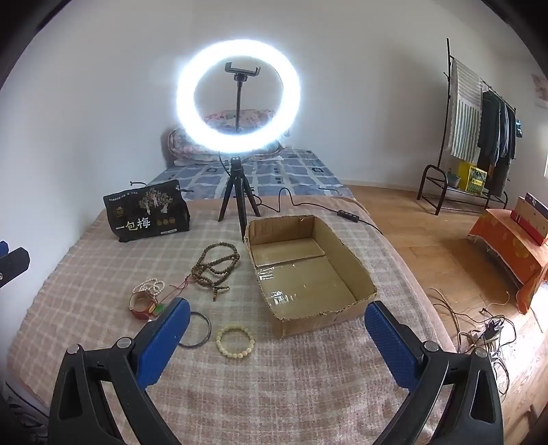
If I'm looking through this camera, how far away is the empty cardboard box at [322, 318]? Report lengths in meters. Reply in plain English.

Along the camera's viewing axis, the empty cardboard box at [322, 318] is 0.265 m out.

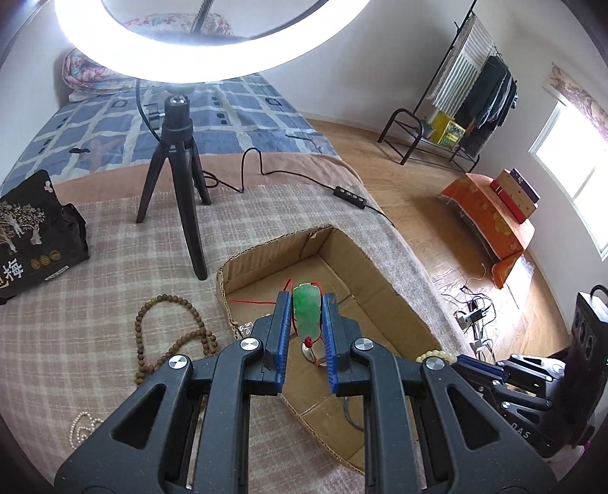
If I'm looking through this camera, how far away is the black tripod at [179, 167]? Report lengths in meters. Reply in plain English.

Along the camera's viewing axis, the black tripod at [179, 167] is 0.196 m out.

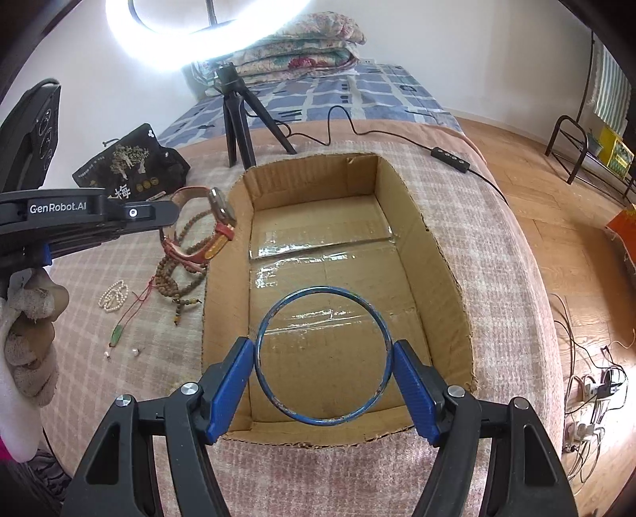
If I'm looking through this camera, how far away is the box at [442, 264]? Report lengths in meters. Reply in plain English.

Along the camera's viewing axis, the box at [442, 264] is 0.165 m out.

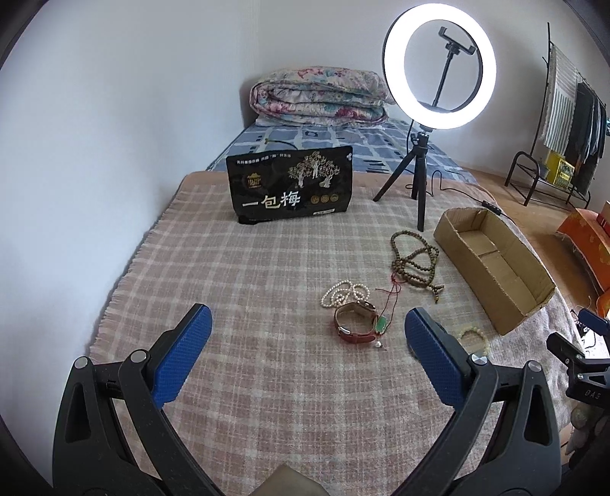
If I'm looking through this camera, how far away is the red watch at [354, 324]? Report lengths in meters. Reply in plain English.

Along the camera's viewing axis, the red watch at [354, 324] is 0.299 m out.

